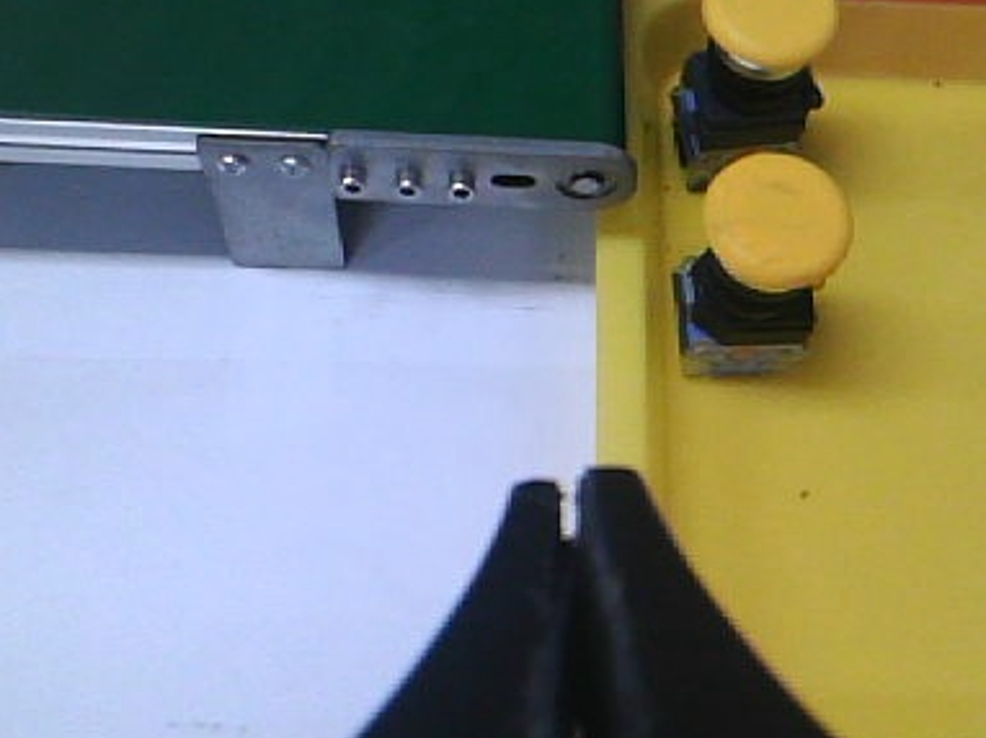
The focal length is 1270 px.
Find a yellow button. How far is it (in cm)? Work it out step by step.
Position in the image: (773, 212)
Edges: (705, 221), (850, 221)
Size in pixels = 850 − 705 = 145 px
Real size ≈ 3.6 cm
Depth = focal length × real size ÷ size in pixels = 1270 × 3.6 ÷ 145 = 31.5 cm
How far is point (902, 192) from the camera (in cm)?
41.1
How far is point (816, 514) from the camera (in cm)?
35.5
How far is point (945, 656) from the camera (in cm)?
33.8
